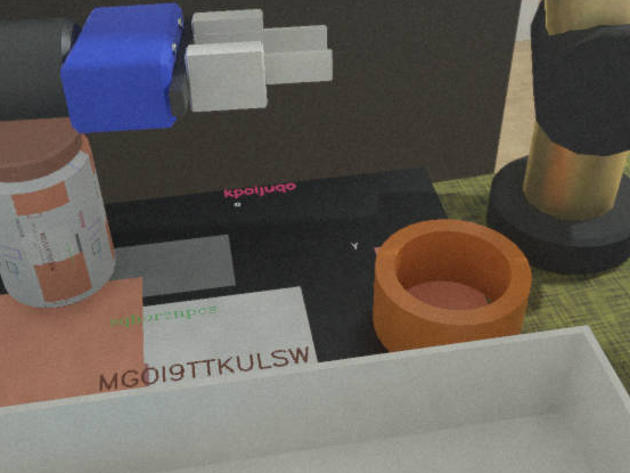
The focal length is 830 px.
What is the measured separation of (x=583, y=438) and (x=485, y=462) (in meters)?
0.058

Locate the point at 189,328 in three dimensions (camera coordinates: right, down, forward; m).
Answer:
(-0.087, 0.064, 0.575)

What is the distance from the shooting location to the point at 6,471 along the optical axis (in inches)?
18.12

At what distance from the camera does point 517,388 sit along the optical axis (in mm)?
491

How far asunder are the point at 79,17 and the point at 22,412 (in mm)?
552

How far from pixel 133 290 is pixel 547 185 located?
307 mm

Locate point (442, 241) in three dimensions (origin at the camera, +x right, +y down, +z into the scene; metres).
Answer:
(0.089, 0.003, 0.582)

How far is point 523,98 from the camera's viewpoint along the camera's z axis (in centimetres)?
243.2

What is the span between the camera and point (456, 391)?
0.483 metres

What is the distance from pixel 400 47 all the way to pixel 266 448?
2.029ft

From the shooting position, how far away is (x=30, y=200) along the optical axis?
1.713 feet

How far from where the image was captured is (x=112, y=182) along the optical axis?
1011 millimetres

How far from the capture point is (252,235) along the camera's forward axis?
2.130ft

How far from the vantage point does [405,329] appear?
531mm

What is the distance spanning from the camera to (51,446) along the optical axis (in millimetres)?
453

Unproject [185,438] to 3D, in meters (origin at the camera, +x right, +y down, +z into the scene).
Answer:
(-0.074, 0.114, 0.469)
